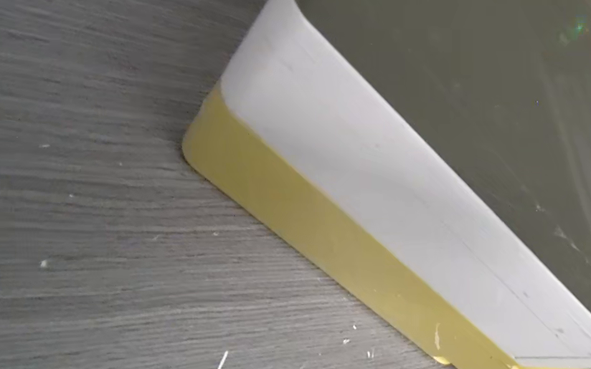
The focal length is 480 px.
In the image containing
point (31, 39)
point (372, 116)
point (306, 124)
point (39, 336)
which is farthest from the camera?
point (31, 39)

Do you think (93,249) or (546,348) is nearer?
(546,348)

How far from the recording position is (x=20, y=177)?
0.802 feet

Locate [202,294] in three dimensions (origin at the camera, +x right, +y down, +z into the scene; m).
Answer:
(-0.039, 0.049, 0.256)

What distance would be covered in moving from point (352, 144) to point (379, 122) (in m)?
0.019

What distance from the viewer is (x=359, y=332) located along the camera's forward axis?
0.278 meters

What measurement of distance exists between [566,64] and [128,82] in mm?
218

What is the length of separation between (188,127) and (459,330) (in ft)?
0.549

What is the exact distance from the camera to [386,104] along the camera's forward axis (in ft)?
0.465

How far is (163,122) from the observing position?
269mm

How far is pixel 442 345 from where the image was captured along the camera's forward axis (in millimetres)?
266

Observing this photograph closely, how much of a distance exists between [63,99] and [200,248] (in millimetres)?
83

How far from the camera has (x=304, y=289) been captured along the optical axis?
27.3 centimetres

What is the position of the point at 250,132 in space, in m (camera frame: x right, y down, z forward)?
(-0.014, -0.019, 0.202)

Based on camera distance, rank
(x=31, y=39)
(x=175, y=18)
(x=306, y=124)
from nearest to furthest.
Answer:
(x=306, y=124) < (x=31, y=39) < (x=175, y=18)

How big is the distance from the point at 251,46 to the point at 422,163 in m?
0.064

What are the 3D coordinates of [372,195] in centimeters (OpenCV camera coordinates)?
(3.0, 0.4, 18.4)

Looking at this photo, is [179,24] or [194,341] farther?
[179,24]

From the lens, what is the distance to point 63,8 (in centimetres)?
26.7

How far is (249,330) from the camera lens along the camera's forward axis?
25.9 centimetres

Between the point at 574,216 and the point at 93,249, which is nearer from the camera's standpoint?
the point at 574,216

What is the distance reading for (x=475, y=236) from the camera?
0.164 metres
